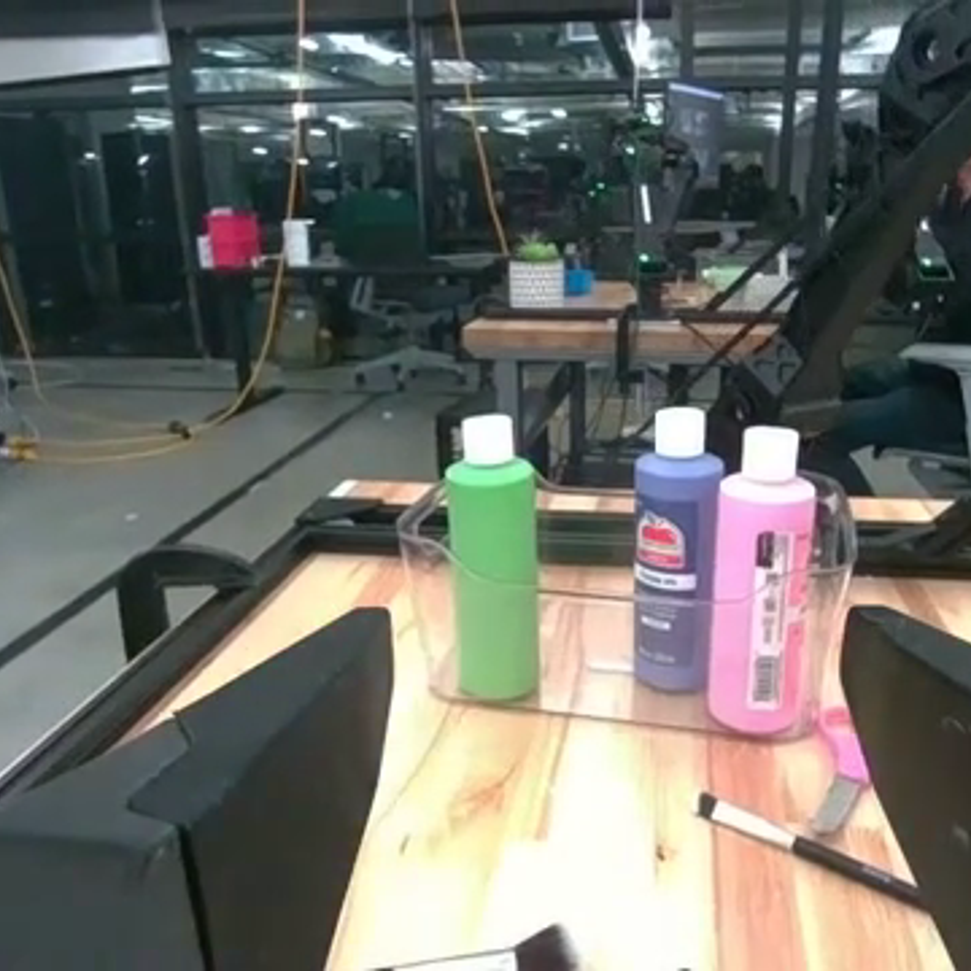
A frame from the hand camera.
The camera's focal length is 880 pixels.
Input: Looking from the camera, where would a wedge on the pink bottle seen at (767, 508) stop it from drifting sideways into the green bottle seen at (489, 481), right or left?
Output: left
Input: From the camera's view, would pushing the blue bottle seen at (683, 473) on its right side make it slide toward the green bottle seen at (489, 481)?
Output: yes
